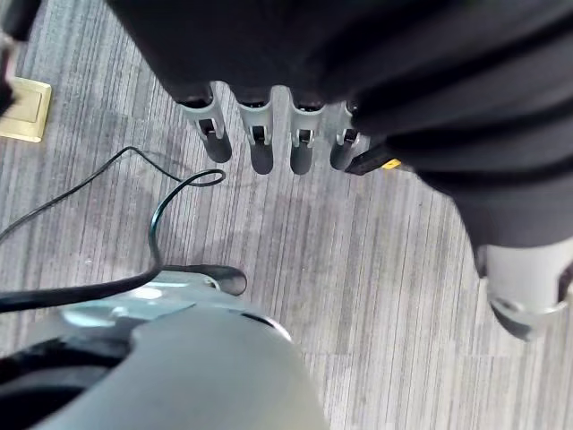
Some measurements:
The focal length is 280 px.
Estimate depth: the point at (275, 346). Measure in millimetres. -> 176 millimetres
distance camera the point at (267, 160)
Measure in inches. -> 7.3 inches
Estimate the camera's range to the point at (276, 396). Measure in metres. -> 0.121 metres
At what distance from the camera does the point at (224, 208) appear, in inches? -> 22.5 inches
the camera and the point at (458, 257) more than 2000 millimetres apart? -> no
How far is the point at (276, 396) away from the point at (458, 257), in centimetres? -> 73.8 centimetres
